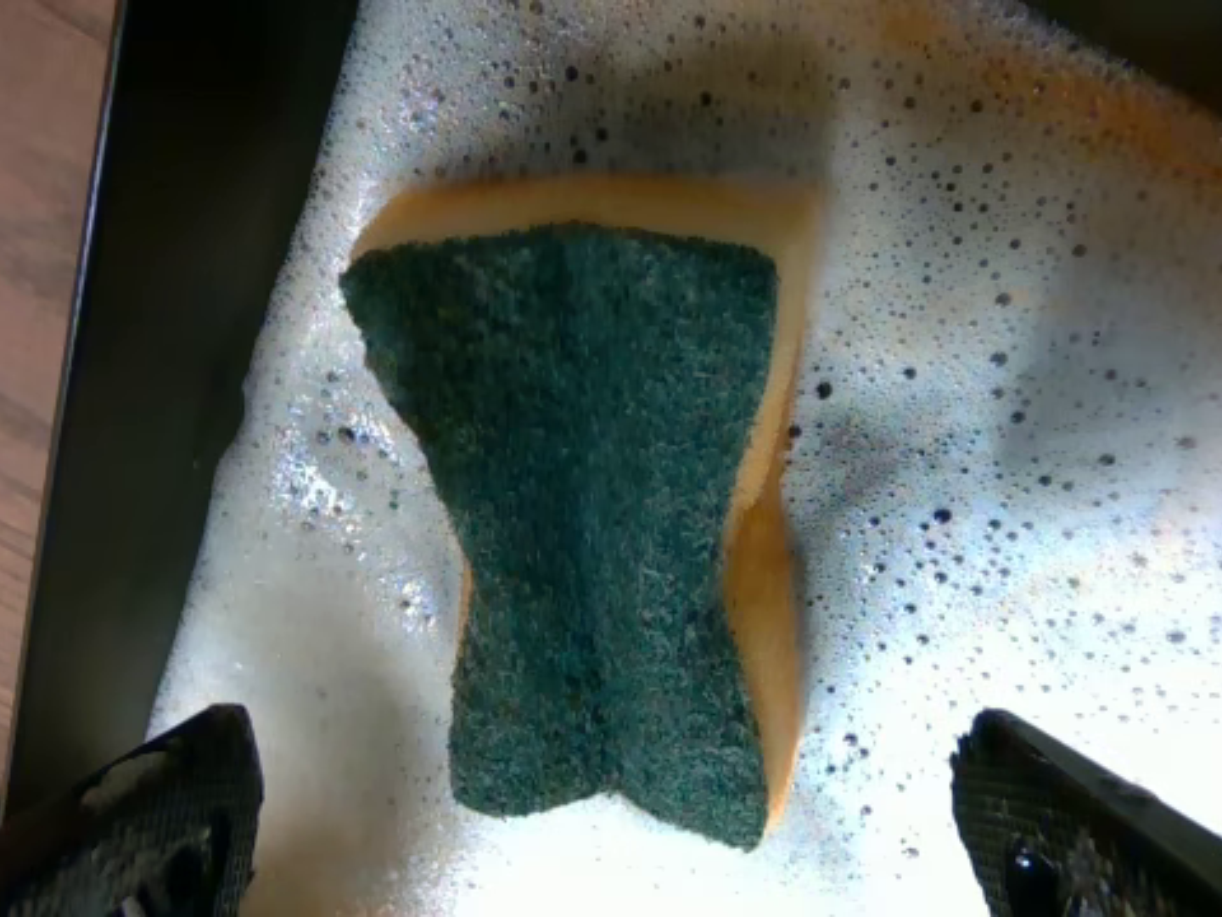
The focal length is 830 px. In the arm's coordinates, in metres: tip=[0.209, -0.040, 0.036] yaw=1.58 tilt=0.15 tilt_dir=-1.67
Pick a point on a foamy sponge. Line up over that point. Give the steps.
Foamy sponge: at (589, 513)
Where the gripper would land: (617, 657)
Offset right in the picture ≈ -0.004 m
Offset up in the picture ≈ 0.020 m
Picture right, in the arm's axes = (cos(yaw), sin(yaw)) = (cos(1.58), sin(1.58)) = (-0.009, 1.000)
Picture up, in the arm's axes = (-sin(yaw), cos(yaw)) = (-1.000, -0.009)
Move = offset right × picture right + offset up × picture up = -0.004 × (-0.009, 1.000) + 0.020 × (-1.000, -0.009) = (-0.020, -0.004) m
New position = tip + move = (0.209, -0.040) + (-0.020, -0.004) = (0.189, -0.044) m
Length of the move = √((-0.020)² + (-0.004)²) = 0.02040 m
Lined up already (within 0.02 m)? 0.02040 ≥ 0.02, so no
